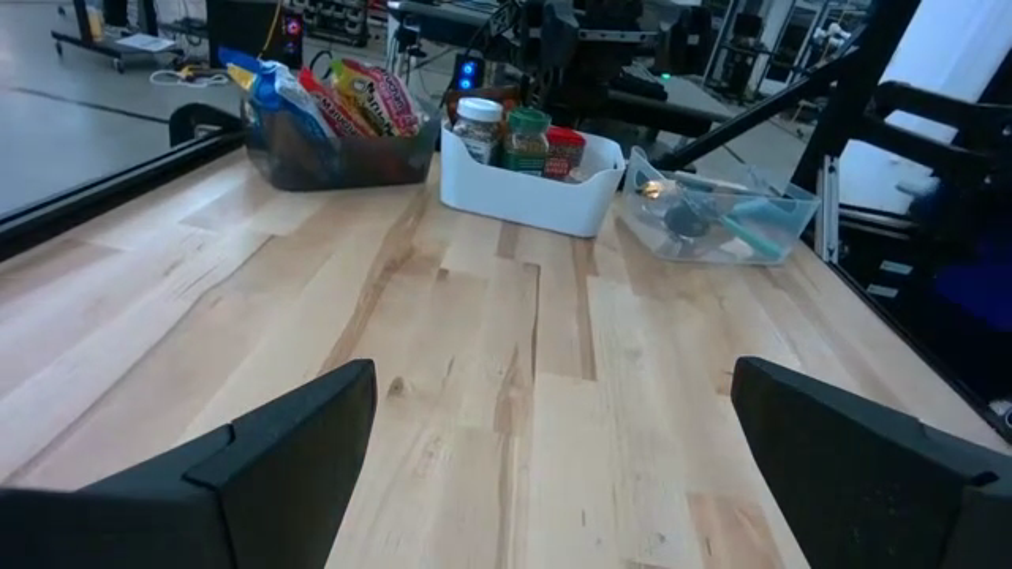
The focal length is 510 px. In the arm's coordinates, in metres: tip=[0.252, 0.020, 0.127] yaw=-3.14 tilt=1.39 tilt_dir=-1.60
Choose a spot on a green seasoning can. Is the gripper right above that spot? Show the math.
Green seasoning can: at (525, 144)
Going straight down, the gripper lands: below the picture
Error right in the picture ~ 0.015 m
Error up in the picture ~ 0.440 m
Picture right, in the arm's axes = (cos(yaw), sin(yaw)) = (cos(-3.14), sin(-3.14)) = (-1.000, -0.002)
Picture up, in the arm's axes = (-sin(yaw), cos(yaw)) = (0.002, -1.000)
Move = error right * picture right + error up * picture up = 0.015 * (-1.000, -0.002) + 0.440 * (0.002, -1.000) = (-0.014, -0.440) m
New position = tip + move = (0.252, 0.020) + (-0.014, -0.440) = (0.238, -0.420) m
Length of the move = sqrt((-0.014)**2 + (-0.440)**2) = 0.440 m
Lined up (within 0.02 m)? 0.440 >= 0.02, so no
